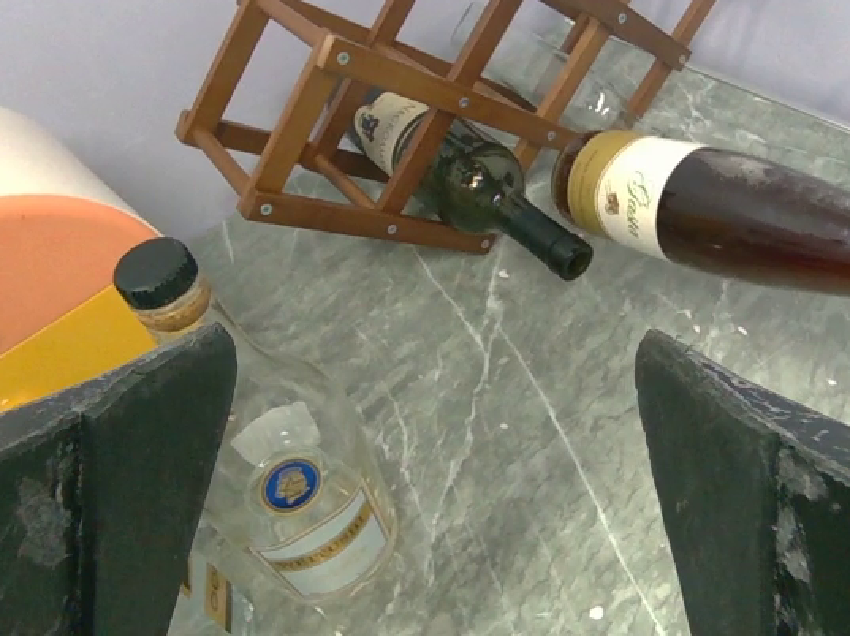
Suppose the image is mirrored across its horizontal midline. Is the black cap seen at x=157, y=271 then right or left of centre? Left.
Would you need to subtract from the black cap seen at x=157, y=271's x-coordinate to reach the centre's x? No.
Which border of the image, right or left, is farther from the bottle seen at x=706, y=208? Left.
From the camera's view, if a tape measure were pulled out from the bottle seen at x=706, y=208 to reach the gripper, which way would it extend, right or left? Left.
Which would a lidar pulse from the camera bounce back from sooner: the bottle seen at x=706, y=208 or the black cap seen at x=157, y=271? The black cap.
